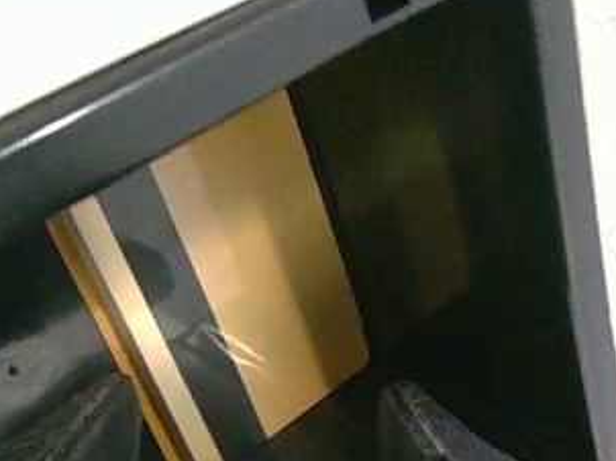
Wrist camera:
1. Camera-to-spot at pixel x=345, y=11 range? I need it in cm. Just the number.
10.0
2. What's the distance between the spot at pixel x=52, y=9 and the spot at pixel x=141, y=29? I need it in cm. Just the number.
1.9
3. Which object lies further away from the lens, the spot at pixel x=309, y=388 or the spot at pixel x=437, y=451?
spot at pixel x=309, y=388
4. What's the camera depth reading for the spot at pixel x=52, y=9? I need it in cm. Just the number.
15.5
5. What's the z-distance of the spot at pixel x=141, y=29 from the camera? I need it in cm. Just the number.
16.7
